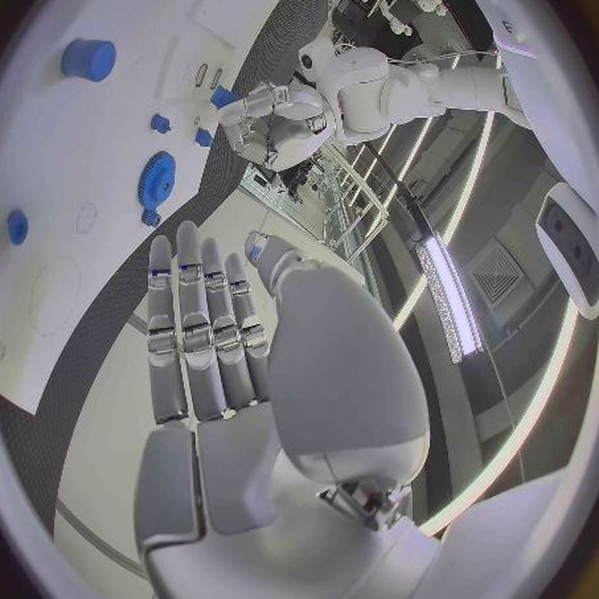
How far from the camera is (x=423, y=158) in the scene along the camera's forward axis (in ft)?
9.739

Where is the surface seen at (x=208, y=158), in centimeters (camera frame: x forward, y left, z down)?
(29.1, 18.3, -23.2)

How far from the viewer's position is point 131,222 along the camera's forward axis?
0.514 ft

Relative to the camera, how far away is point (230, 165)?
46.2 cm

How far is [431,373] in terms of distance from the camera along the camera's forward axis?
82.08 inches

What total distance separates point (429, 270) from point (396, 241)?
283.9 cm

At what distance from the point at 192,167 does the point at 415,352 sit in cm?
285.0

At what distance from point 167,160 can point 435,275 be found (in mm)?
778

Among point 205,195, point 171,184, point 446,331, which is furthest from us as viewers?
point 446,331

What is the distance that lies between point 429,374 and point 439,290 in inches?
87.15

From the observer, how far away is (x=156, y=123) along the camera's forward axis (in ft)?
0.362

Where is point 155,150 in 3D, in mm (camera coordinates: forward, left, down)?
(137, 165, -139)

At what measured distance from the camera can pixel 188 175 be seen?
0.252m

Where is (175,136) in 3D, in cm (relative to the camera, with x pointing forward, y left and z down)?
(15.8, 15.7, -16.8)

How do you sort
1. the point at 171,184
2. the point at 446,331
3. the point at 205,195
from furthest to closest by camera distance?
the point at 446,331, the point at 205,195, the point at 171,184

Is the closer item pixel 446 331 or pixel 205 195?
pixel 205 195

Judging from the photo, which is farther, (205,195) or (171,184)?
(205,195)

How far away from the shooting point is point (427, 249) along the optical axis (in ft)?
1.908

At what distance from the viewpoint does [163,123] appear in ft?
0.371

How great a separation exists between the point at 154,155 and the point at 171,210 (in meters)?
0.134

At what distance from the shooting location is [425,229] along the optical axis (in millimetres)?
591

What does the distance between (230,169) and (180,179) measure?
1.013ft
